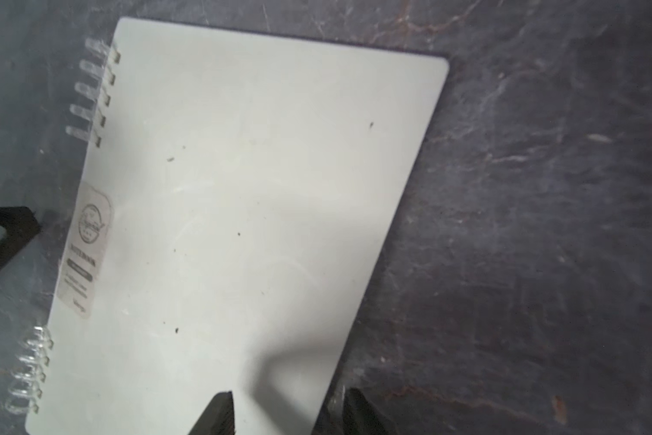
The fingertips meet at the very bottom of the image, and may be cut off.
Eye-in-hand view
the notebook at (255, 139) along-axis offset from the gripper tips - 5.8 cm
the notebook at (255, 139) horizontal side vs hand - Left
